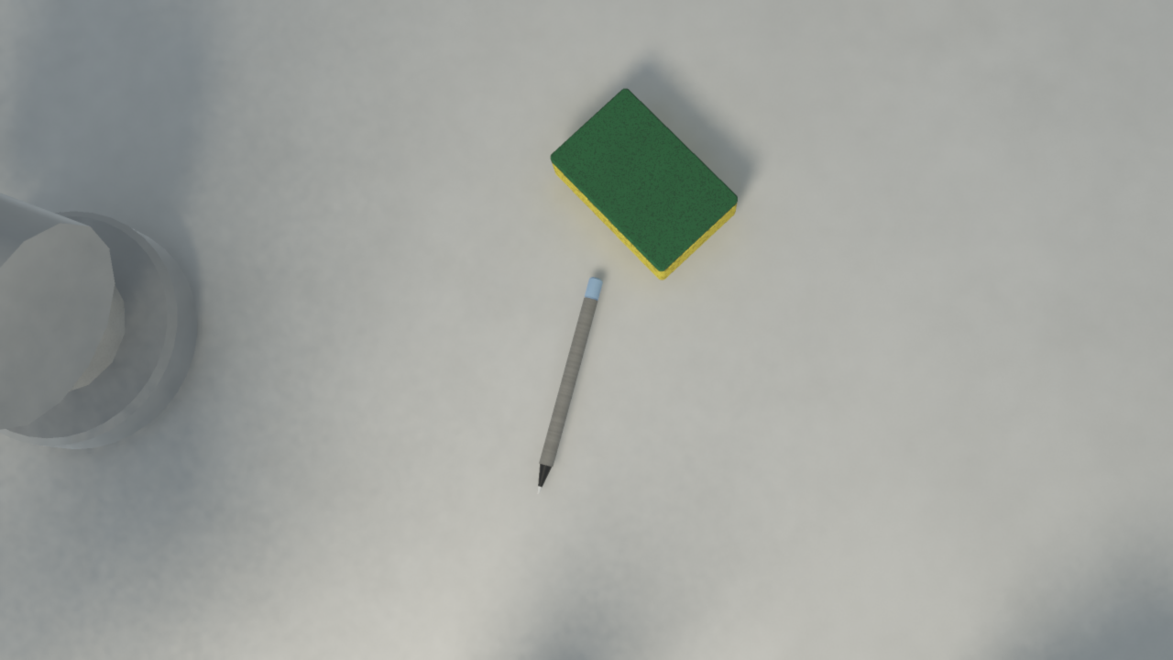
From the camera, how far is the sponge located at x=644, y=183 in inches? Answer in JSON.
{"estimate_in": 24.9}

From the camera, how far is the spot at x=19, y=368 in inches? Answer in JSON.
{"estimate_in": 20.6}

From the camera, how far is the pen located at x=569, y=379 in inches? Answer in JSON.
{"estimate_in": 25.0}

From the camera, how far is the spot at x=1042, y=390 in inches? Answer in JSON.
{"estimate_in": 24.5}

From the camera, how far is the spot at x=64, y=334 in inches? Answer in JSON.
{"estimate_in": 21.6}

From the camera, how far is the spot at x=213, y=225 in inches? Answer in JSON.
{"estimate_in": 26.7}

From the camera, how far is the spot at x=19, y=576 in inches? Answer in JSON.
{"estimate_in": 25.6}

